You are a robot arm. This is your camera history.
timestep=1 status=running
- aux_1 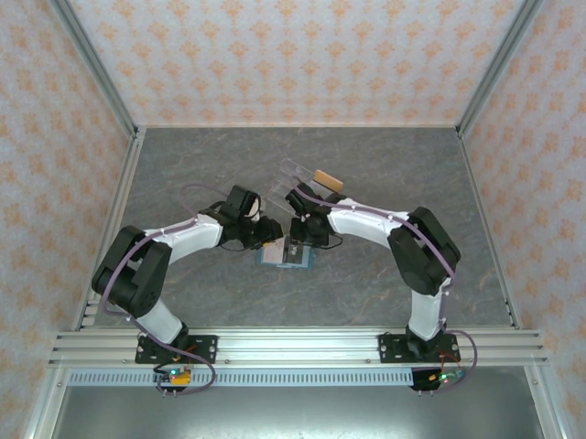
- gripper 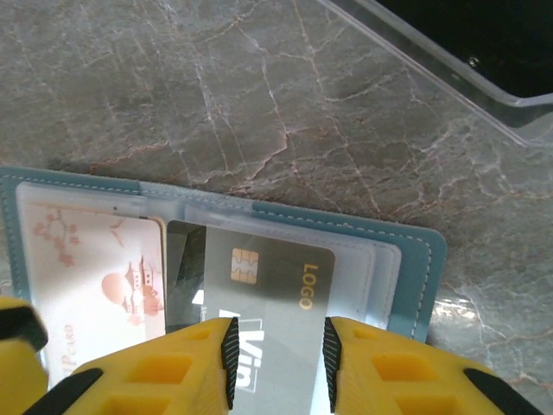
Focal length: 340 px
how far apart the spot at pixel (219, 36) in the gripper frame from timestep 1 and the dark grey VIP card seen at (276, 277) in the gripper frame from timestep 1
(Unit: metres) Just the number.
0.074
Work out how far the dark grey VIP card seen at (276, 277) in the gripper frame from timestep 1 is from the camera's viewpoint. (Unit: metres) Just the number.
0.105
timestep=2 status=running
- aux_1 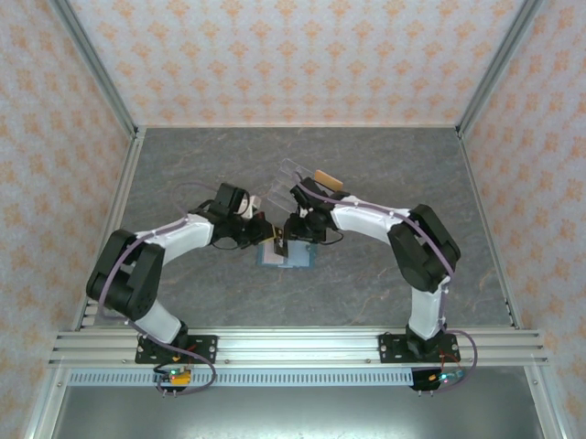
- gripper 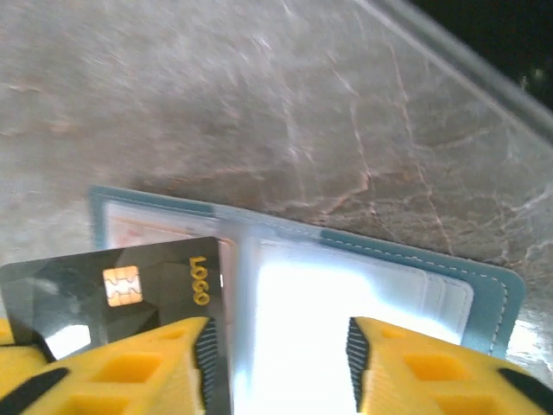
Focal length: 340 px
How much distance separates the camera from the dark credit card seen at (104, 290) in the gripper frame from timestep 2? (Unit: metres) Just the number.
0.092
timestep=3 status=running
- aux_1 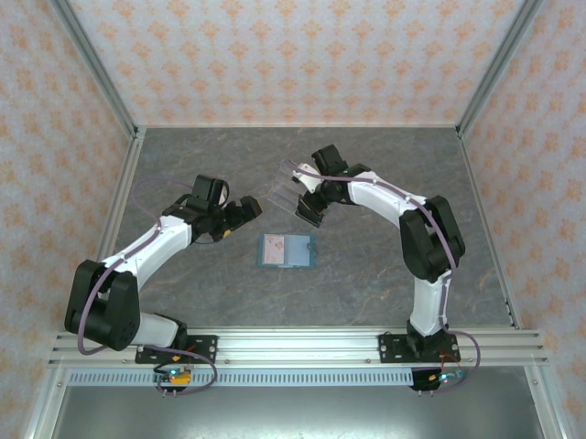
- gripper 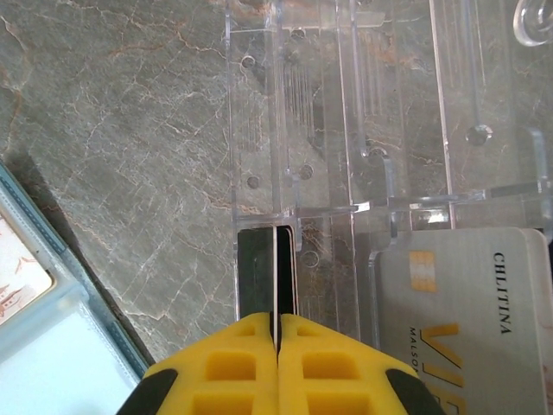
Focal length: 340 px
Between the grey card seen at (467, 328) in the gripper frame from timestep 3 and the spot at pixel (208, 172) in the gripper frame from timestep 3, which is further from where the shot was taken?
spot at pixel (208, 172) in the gripper frame from timestep 3
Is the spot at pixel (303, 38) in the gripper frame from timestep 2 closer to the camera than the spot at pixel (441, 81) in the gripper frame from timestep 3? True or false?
True
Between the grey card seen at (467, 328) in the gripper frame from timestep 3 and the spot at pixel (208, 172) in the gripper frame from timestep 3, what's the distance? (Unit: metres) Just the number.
0.127
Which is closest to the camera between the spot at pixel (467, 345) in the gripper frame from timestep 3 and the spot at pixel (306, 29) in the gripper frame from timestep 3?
spot at pixel (467, 345) in the gripper frame from timestep 3
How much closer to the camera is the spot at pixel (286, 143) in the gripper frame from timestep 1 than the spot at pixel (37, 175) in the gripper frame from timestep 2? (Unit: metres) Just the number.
0.070
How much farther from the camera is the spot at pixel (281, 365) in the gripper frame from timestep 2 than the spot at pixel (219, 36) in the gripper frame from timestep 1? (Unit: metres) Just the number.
0.024
